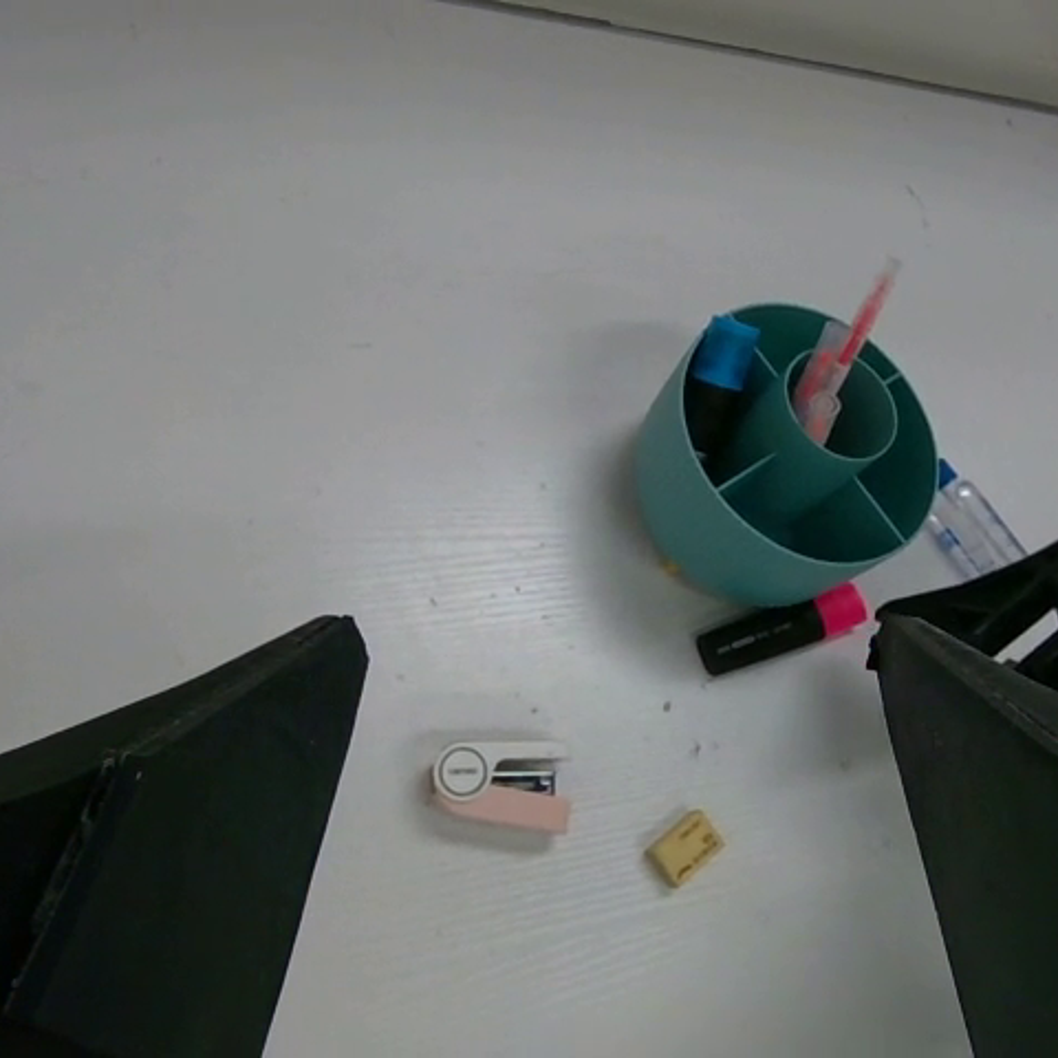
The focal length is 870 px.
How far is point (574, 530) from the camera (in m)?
0.467
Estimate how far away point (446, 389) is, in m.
0.470
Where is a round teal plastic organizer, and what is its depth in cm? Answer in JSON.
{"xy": [801, 516], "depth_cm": 45.9}
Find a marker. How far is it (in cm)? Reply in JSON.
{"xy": [765, 633], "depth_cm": 47.0}
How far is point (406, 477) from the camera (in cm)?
44.4
